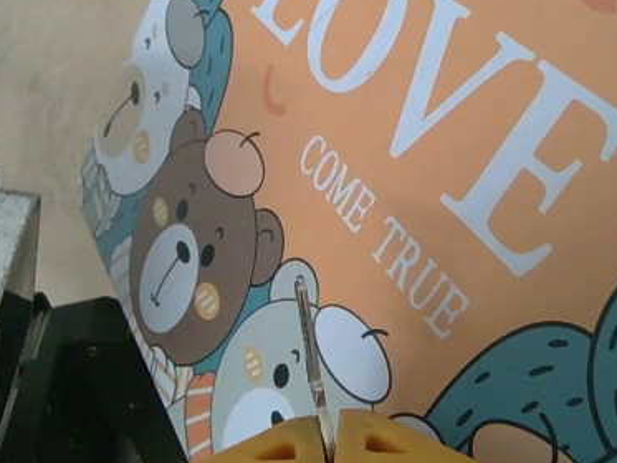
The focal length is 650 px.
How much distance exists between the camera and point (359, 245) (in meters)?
0.10

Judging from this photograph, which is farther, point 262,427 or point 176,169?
point 176,169

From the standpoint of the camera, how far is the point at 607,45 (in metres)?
0.08

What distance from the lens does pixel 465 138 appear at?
3.65 inches

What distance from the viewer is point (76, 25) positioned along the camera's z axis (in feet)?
1.33

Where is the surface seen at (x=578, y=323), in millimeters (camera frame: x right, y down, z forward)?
(33, 11, 78)

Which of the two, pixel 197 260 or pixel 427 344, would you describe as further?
pixel 197 260

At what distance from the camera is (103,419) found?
193 mm

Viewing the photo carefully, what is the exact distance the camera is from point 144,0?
33.9 cm

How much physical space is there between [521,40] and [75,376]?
0.15 metres

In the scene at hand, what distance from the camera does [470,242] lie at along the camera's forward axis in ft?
0.30

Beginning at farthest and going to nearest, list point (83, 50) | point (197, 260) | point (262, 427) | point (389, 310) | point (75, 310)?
point (83, 50), point (75, 310), point (197, 260), point (262, 427), point (389, 310)

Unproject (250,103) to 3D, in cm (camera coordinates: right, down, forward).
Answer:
(-1.2, -2.6, 13.3)

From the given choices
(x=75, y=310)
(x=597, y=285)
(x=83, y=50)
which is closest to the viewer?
(x=597, y=285)

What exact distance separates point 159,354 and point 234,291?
0.119ft

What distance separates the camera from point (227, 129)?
0.14m

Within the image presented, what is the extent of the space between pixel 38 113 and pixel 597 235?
0.43 m

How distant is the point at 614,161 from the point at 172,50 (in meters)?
0.12

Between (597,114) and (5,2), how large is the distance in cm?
55.5

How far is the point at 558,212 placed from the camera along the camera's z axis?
81 mm

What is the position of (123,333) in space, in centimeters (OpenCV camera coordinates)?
(-5.1, 2.8, 18.2)

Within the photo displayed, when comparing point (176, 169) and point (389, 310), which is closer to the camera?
point (389, 310)
